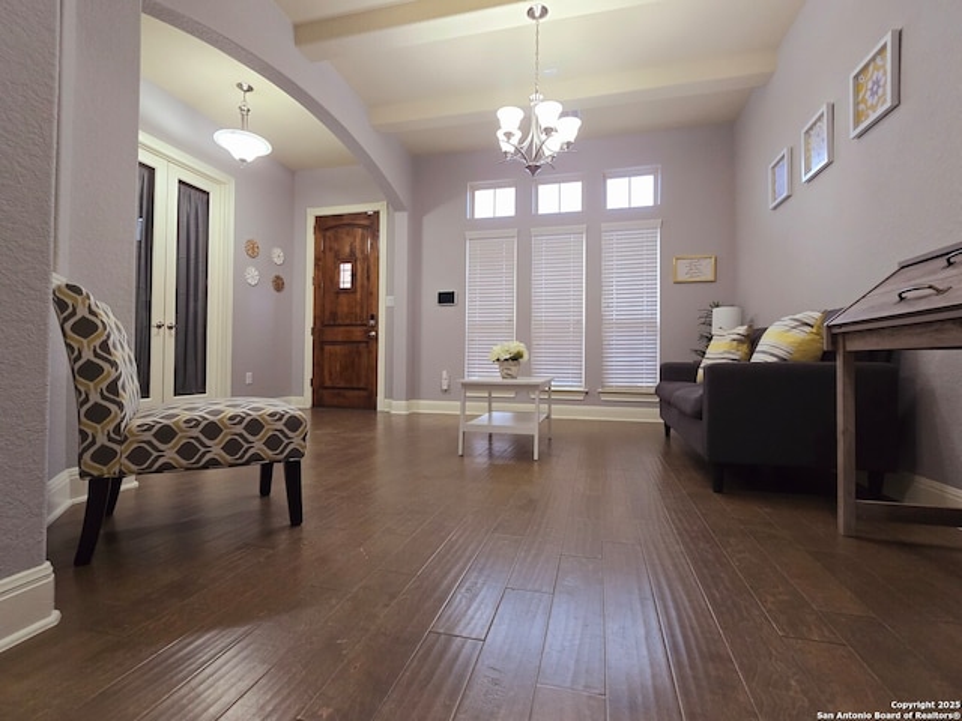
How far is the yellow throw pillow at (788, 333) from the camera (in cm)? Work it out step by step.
Edges: (754, 348), (824, 348)
Physical size ≈ 36.8 cm
Size in pixels = 824 - 754 = 70 px
Focal length ≈ 450 px
Distance = focal length * physical size / size in pixels = 450 * 36.8 / 70 = 236.6 cm
